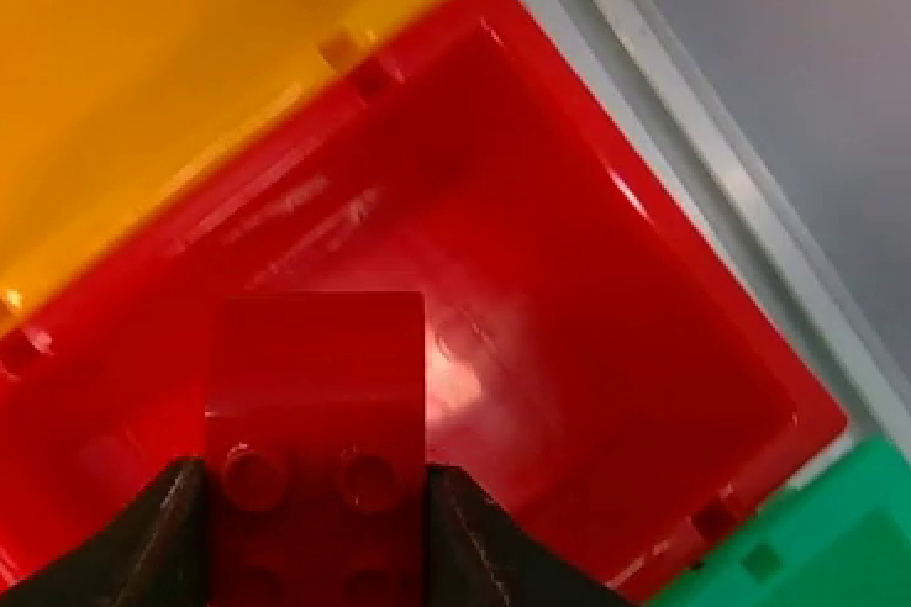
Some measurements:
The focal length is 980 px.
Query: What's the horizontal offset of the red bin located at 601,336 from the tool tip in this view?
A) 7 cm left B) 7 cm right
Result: B) 7 cm right
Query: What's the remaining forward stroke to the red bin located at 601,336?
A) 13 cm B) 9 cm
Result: B) 9 cm
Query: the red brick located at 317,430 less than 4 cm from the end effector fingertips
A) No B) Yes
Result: B) Yes
